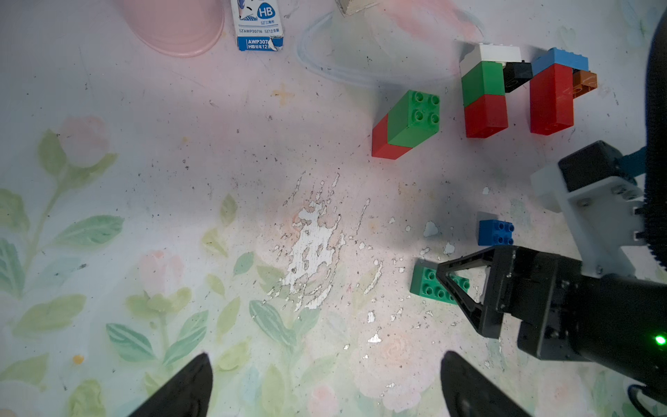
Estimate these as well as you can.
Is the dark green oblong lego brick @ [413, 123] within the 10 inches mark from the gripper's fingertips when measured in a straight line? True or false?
true

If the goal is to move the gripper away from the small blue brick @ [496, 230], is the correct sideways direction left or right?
left

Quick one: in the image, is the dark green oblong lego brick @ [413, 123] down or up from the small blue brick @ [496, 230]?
up

